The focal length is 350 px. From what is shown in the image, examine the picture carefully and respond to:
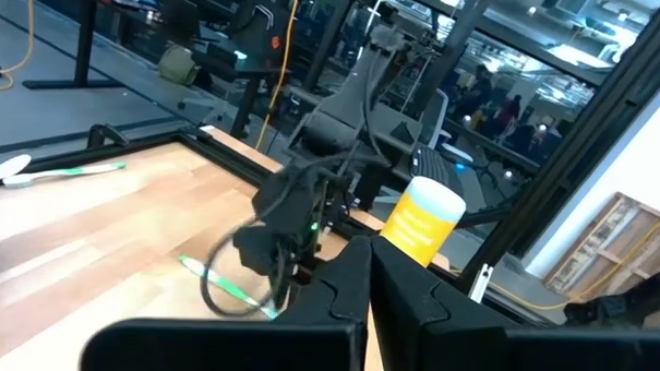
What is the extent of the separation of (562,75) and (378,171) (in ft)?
9.666

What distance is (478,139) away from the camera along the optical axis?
3.498 m

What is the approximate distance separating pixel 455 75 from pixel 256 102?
6.393 ft

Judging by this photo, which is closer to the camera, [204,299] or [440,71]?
[204,299]

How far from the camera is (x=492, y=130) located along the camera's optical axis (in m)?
3.451

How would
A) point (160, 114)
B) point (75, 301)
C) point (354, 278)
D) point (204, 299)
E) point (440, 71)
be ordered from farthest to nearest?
point (160, 114) → point (440, 71) → point (204, 299) → point (75, 301) → point (354, 278)

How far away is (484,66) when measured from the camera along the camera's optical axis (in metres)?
3.350

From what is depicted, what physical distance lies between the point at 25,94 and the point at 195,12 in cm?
127.1

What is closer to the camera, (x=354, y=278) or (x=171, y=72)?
(x=354, y=278)

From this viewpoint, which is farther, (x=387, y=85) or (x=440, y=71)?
(x=440, y=71)

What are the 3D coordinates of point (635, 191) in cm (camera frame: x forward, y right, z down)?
(291.5, 257.9, 5.1)

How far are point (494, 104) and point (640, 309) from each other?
3.105 metres

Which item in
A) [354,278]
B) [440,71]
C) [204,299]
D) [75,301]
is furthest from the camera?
[440,71]

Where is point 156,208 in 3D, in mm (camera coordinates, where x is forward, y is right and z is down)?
(605, -297, 40)

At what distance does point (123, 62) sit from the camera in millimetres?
3531

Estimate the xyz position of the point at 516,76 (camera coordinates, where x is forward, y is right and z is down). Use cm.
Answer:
(329.5, 176.1, -102.3)

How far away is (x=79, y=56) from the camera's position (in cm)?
266.1

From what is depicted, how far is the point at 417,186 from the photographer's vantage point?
24.70 inches

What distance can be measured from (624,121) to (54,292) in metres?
3.913

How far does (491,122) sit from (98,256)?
3.595 metres

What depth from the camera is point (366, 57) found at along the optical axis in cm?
50.8

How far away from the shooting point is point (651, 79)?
113.16 inches

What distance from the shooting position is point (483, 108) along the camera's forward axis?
135.18 inches
